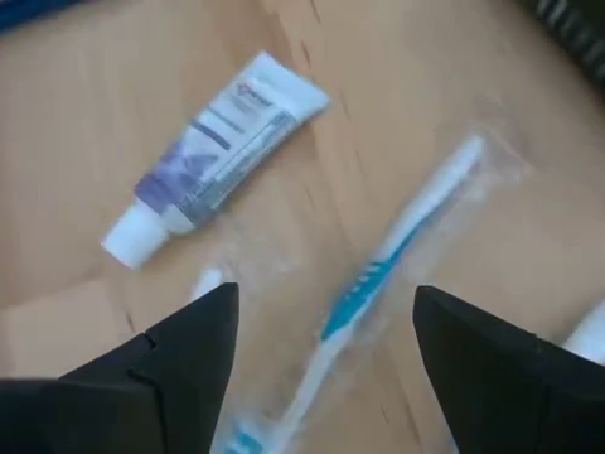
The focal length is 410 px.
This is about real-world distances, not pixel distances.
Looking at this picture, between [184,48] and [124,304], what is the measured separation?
110mm

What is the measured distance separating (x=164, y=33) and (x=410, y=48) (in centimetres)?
10.7

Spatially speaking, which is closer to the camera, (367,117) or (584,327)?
(584,327)

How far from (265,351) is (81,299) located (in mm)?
73

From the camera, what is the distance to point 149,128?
6.61 inches

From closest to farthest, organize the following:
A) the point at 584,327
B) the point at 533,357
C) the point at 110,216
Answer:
the point at 533,357, the point at 584,327, the point at 110,216

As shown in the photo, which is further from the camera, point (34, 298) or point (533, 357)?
point (34, 298)

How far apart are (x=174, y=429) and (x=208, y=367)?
0.015 metres

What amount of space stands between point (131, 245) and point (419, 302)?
0.311ft

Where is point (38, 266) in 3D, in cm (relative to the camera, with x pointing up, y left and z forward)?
(-1.5, 10.2, 15.6)

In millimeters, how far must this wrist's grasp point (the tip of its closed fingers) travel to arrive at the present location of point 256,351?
51

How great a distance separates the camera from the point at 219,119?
0.153 metres

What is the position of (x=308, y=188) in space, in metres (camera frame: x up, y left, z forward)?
(0.015, -0.002, 0.159)

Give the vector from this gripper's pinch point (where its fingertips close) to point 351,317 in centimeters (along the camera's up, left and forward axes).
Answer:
(-1.2, -0.8, 3.3)

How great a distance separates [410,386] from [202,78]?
146 mm

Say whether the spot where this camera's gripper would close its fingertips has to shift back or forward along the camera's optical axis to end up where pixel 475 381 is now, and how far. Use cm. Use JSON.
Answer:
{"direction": "back", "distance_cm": 3.4}

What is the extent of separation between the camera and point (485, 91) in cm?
16.6

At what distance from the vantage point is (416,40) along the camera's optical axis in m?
0.173

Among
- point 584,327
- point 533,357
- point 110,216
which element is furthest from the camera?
point 110,216

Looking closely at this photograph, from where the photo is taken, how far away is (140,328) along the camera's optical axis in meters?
0.149

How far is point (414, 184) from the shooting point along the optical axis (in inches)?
6.22

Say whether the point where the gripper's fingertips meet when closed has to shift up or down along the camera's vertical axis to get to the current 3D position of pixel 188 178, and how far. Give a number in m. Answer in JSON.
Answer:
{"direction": "up", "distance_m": 0.036}

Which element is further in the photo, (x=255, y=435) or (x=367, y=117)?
(x=367, y=117)

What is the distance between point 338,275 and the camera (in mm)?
151

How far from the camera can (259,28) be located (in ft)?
0.582

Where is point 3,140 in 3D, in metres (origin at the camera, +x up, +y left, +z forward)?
(0.037, 0.127, 0.169)

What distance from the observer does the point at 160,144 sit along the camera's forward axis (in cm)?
16.6
